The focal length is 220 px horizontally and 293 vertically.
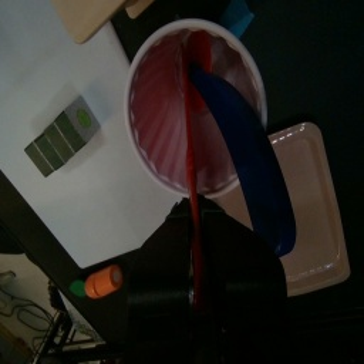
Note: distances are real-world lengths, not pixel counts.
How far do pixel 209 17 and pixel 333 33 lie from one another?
0.401 ft

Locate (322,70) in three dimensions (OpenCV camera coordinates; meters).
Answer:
(0.146, -0.088, 0.231)

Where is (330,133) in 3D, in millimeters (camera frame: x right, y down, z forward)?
(172, -43, 257)

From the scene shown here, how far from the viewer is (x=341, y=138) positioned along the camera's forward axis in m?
0.258

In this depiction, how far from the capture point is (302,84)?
239 mm

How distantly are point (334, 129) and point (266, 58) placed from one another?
10.3cm

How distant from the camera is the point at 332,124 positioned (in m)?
0.253

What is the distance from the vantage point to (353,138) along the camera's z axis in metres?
0.255

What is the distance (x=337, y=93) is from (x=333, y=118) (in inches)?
0.86

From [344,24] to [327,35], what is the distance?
1.4cm

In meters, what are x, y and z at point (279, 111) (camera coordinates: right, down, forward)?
(0.111, -0.061, 0.256)

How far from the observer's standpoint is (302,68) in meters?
0.233

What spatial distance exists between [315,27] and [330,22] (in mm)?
13

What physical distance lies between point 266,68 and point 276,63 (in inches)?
0.41

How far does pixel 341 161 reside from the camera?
10.59 inches

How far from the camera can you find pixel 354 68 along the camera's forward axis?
0.226 m

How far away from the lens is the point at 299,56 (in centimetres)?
22.9

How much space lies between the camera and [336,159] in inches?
10.62
